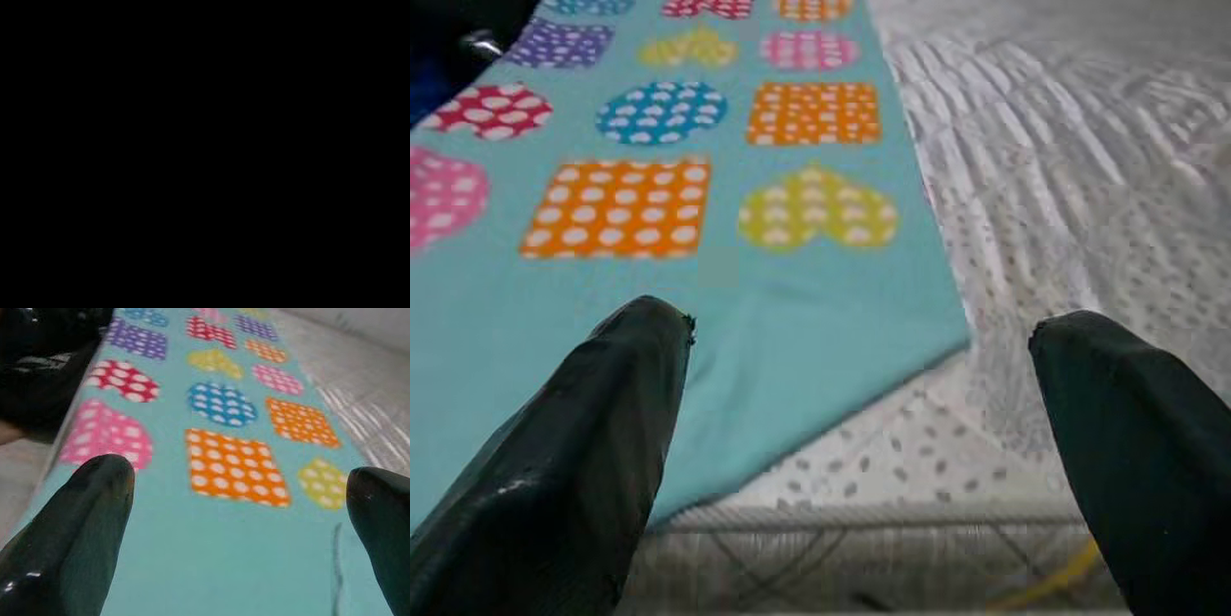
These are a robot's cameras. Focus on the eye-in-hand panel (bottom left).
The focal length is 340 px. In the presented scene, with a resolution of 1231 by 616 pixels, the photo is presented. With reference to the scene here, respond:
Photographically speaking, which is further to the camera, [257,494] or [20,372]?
[20,372]

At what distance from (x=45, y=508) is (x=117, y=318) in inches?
28.88

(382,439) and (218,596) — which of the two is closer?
(218,596)

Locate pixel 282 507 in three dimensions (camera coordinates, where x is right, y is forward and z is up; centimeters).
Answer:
(9.8, 42.3, -5.7)

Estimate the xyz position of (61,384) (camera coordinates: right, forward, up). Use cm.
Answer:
(-35.1, 84.0, 19.0)

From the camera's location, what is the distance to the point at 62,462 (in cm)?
36.8

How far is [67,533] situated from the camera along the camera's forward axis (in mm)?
64

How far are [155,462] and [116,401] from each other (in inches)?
5.20

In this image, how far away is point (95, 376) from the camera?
1.694ft

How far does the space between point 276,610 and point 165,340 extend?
58.4 cm

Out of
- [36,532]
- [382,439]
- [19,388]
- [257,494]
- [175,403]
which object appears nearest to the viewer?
[36,532]

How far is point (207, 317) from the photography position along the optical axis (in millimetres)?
911

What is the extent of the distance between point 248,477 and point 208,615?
204 millimetres

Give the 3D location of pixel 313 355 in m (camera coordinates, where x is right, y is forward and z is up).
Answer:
(0.324, 0.986, 0.318)

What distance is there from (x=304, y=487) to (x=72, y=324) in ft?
2.75

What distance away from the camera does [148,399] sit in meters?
0.52

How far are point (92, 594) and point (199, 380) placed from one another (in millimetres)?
577

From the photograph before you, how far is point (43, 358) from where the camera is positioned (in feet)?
2.99

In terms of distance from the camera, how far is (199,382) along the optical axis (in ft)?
2.02

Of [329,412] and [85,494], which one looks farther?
[329,412]

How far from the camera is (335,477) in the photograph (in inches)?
20.20

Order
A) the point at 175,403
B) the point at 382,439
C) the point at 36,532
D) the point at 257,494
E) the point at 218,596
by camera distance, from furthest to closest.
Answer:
1. the point at 382,439
2. the point at 175,403
3. the point at 257,494
4. the point at 218,596
5. the point at 36,532

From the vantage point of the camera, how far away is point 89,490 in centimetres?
7.7
